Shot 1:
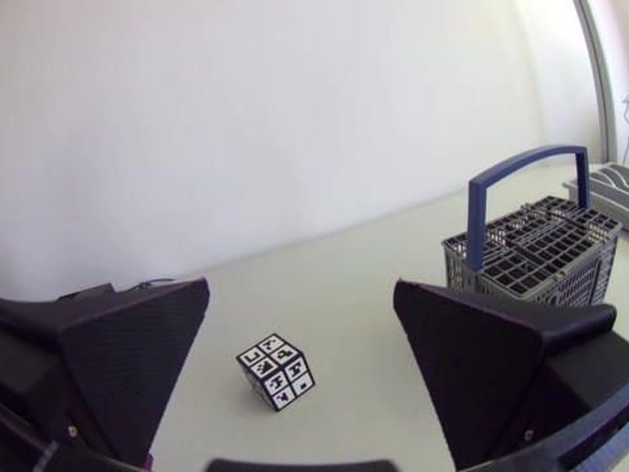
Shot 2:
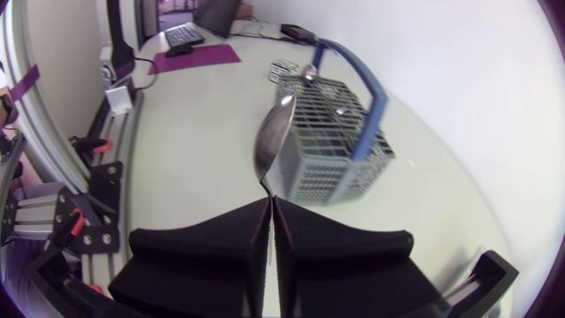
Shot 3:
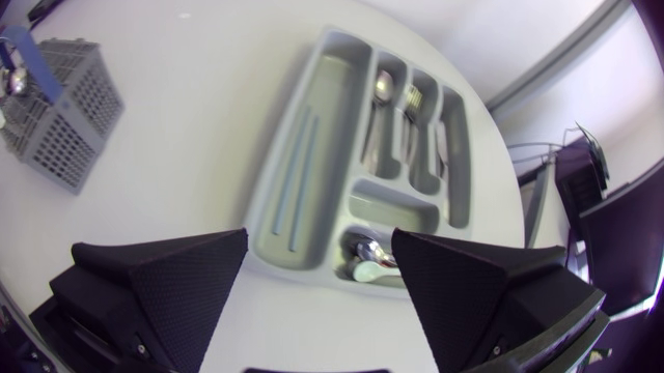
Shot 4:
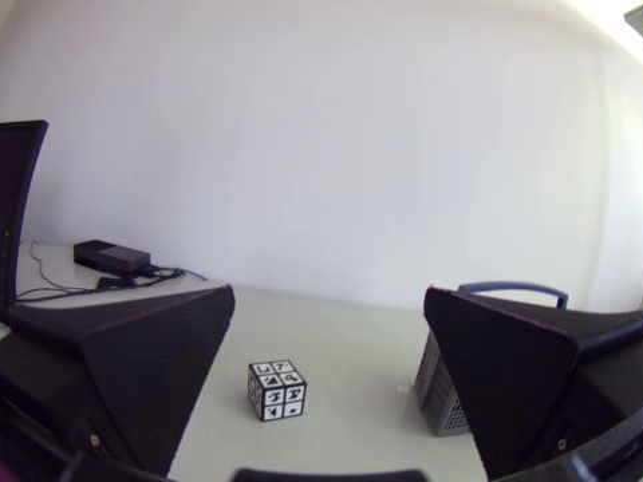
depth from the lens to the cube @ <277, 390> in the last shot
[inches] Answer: 14 in.
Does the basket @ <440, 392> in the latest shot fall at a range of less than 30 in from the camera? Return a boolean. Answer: True
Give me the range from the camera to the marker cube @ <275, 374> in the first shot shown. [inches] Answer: 12 in.
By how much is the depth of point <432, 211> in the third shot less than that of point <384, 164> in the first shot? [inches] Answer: 19 in.
